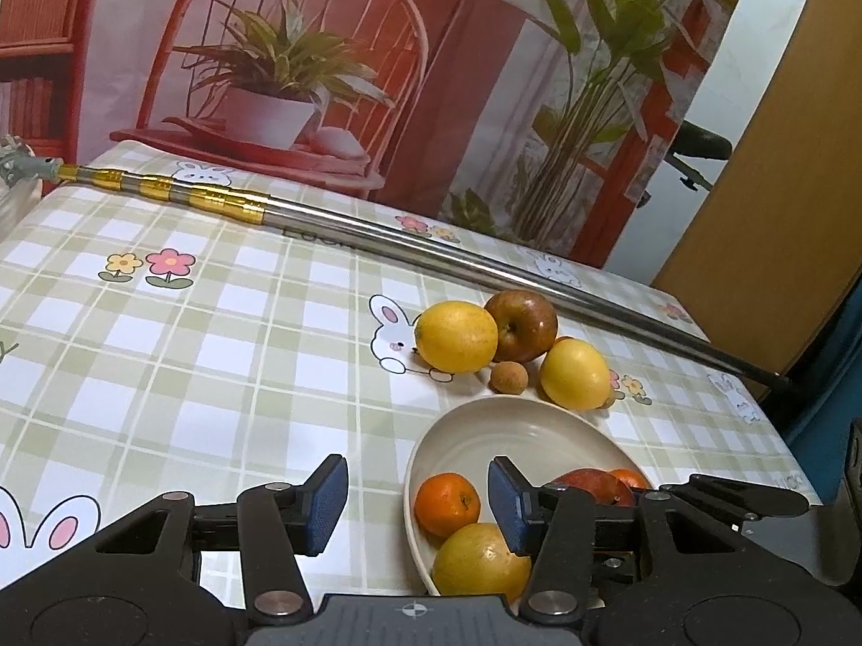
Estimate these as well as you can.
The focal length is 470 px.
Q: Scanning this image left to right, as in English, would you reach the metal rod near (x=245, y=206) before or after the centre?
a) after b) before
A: b)
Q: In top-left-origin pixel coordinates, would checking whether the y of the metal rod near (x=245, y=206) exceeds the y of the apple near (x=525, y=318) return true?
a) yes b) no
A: b)
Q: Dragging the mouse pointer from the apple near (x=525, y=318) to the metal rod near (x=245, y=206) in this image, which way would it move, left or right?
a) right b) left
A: b)
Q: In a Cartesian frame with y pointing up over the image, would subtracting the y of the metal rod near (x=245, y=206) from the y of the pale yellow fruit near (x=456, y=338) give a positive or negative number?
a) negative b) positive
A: a)
